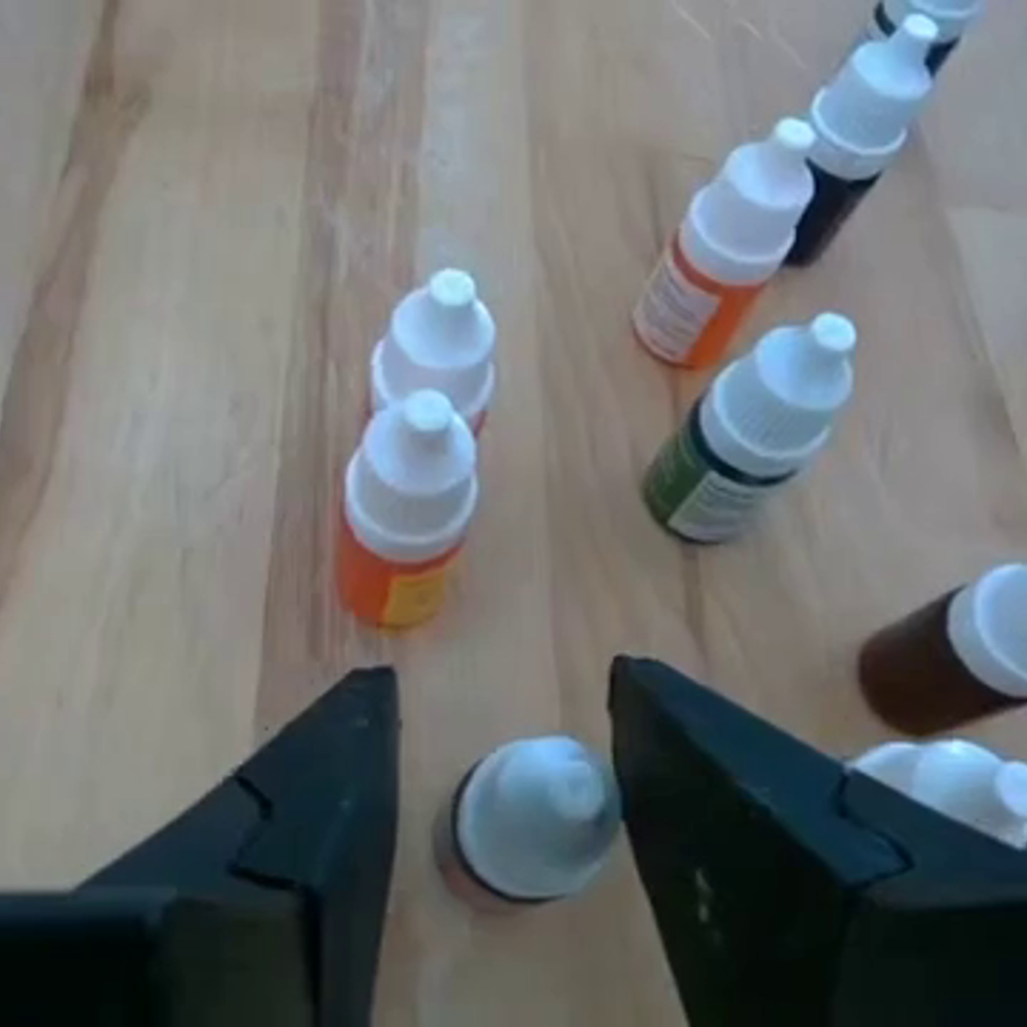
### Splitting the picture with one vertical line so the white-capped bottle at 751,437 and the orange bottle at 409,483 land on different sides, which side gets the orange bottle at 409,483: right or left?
Left

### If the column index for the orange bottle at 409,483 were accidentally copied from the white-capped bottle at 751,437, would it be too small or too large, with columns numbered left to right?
Too large

